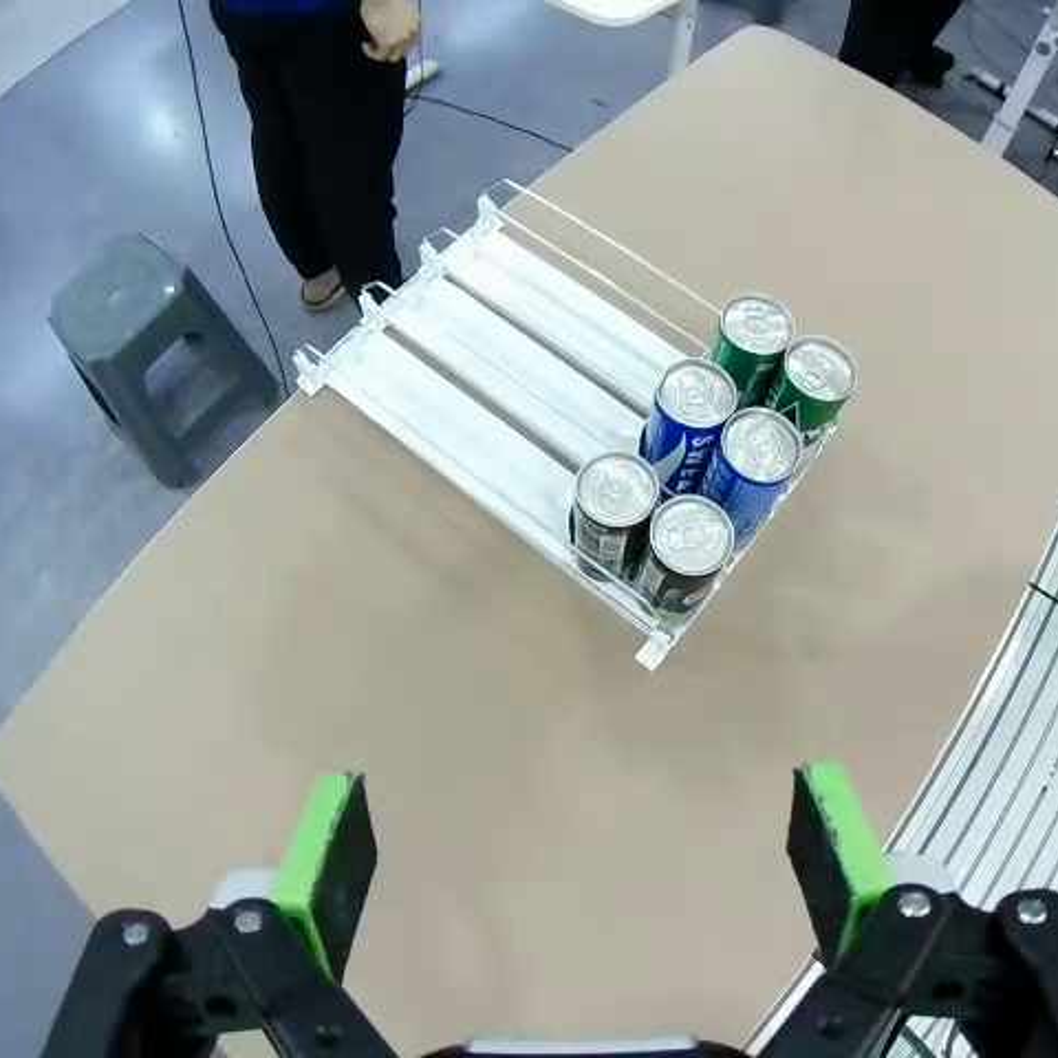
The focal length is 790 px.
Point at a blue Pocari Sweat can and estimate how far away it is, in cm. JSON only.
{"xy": [695, 402], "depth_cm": 49.0}
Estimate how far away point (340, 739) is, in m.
0.54
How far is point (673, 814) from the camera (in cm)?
53.6
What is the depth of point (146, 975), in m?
0.08
